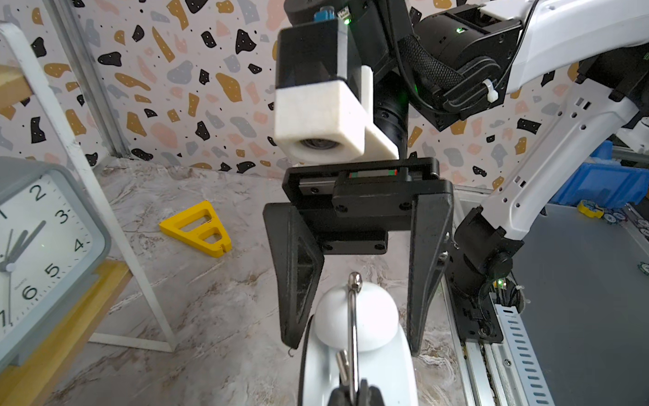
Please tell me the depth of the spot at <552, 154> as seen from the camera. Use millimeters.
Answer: 366 mm.
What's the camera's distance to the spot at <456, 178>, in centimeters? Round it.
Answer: 74 cm.
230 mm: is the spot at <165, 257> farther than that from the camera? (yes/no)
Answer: Yes.
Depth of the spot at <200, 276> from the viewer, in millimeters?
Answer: 516 mm.
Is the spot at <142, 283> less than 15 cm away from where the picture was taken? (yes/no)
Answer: No.
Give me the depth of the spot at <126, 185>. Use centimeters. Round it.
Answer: 68 cm.
